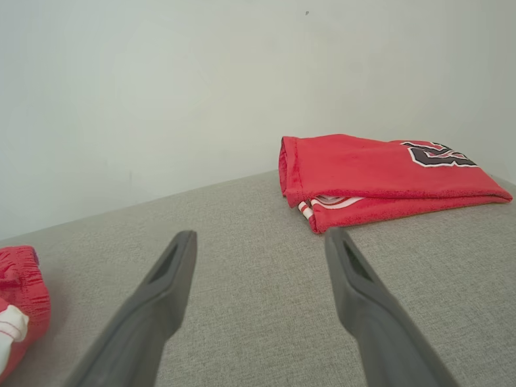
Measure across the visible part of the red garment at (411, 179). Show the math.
Physical span ≈ 21.6 cm
Endpoints: (280, 185), (489, 177)
Span in the image = √((489 - 280)² + (185 - 177)²) = 209 px
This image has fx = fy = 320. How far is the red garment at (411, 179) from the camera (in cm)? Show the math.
Distance from the camera = focal length · physical span / span in the image = 320 · 21.6 / 209 = 33.1 cm
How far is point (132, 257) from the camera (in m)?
0.324
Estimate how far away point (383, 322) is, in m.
0.074
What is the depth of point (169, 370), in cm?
21.2
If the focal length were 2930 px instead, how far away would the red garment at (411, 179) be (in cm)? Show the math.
Distance from the camera = focal length · physical span / span in the image = 2930 · 21.6 / 209 = 302.8 cm
